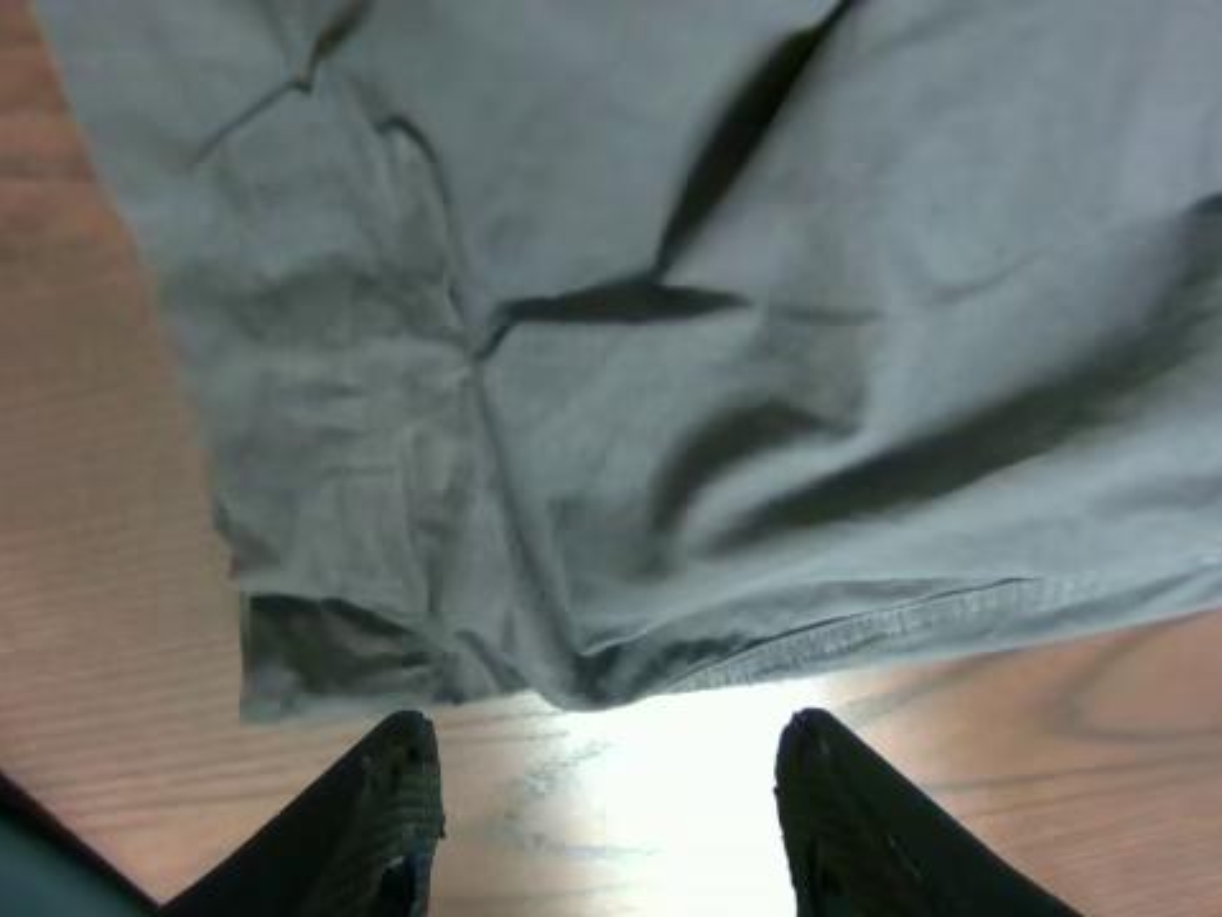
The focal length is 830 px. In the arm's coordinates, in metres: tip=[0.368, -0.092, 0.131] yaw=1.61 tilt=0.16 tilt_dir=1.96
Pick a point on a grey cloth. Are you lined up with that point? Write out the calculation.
Grey cloth: pixel (777, 340)
Where the gripper would land: (533, 383)
Error right in the image ≈ 0.065 m
Error up in the image ≈ 0.011 m
Image right, in the arm's axes = (cos(yaw), sin(yaw)) = (cos(1.61), sin(1.61)) = (-0.039, 0.999)
Image up, in the arm's axes = (-sin(yaw), cos(yaw)) = (-0.999, -0.039)
Move = error right × image right + error up × image up = 0.065 × (-0.039, 0.999) + 0.011 × (-0.999, -0.039) = (-0.014, 0.065) m
Goal = tip + move = (0.368, -0.092) + (-0.014, 0.065) = (0.354, -0.027) m
Distance to move = √((-0.014)² + 0.065²) = 0.066 m
Lined up (within 0.02 m)? 0.066 ≥ 0.02, so no
